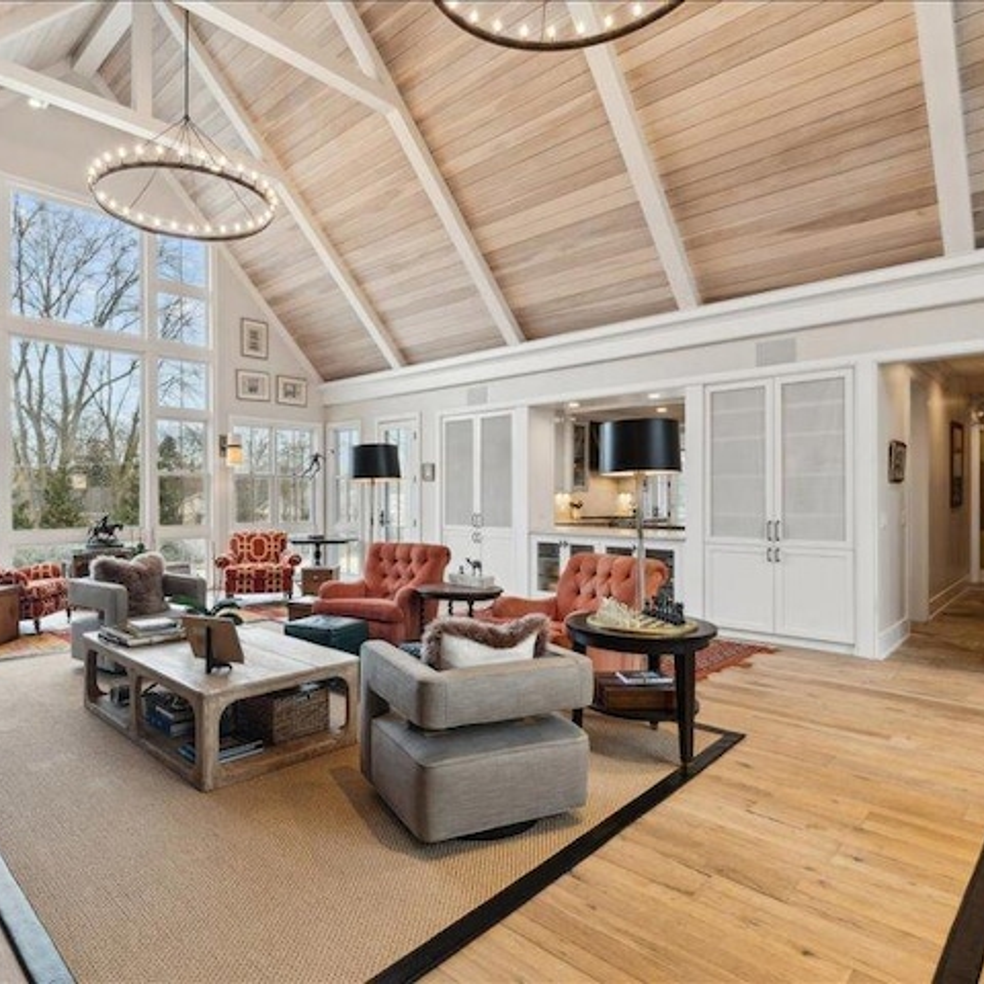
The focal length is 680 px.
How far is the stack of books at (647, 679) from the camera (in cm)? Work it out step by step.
Edges: (616, 678), (674, 678)
Actual span: about 31.2 cm
Span in the image = 674 - 616 = 58 px
Distance from the camera = focal length * actual span / span in the image = 680 * 31.2 / 58 = 365.8 cm
